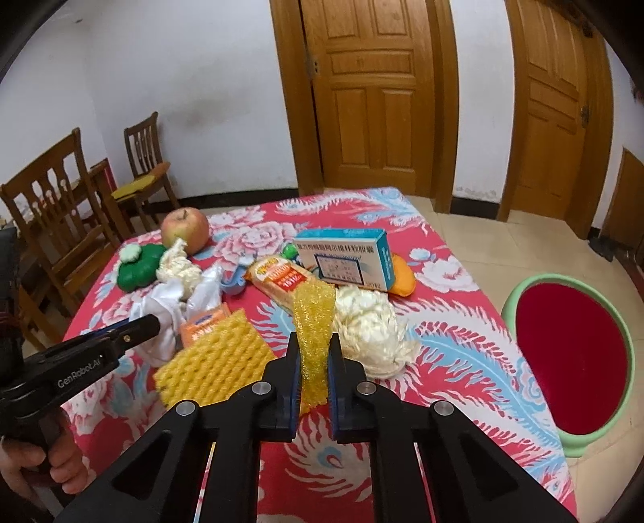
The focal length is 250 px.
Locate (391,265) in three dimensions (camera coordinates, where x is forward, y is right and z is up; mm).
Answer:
(201, 63, 8)

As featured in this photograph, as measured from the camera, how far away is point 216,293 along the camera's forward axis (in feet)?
0.75

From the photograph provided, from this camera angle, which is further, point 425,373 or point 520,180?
point 520,180

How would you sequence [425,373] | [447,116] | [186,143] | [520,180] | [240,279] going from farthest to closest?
[186,143], [520,180], [447,116], [240,279], [425,373]

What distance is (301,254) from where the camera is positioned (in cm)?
24.1

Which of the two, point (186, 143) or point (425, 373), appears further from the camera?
point (186, 143)

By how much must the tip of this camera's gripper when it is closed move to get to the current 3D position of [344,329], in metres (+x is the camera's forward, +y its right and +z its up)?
(0.028, 0.017, 0.002)

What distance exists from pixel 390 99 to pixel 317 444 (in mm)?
1678

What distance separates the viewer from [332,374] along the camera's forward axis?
3.43 inches

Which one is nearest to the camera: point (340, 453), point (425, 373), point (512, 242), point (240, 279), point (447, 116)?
point (340, 453)

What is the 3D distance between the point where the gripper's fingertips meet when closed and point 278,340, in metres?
0.09

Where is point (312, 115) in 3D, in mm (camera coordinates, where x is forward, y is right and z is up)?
(1395, -28, 1055)

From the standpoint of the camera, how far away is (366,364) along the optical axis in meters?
0.15

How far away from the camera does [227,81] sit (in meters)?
1.12

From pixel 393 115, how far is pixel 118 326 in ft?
5.48

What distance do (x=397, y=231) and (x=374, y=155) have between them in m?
1.45

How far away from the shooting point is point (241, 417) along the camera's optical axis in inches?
2.37

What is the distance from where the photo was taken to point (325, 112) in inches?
55.45

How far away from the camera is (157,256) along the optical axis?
0.994ft

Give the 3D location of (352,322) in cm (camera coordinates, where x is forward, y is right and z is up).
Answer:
(15.8, 2.3, -3.0)

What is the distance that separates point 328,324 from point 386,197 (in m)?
0.34

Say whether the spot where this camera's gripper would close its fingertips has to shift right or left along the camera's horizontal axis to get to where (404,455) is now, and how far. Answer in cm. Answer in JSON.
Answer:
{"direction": "right", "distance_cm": 2.0}

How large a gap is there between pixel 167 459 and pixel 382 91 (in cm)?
171.3

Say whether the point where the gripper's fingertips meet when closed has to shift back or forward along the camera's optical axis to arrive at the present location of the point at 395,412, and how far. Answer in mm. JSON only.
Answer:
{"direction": "back", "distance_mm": 65}

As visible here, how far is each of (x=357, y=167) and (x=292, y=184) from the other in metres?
0.47

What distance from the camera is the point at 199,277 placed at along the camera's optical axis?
0.783 ft

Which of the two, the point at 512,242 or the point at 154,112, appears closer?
the point at 512,242
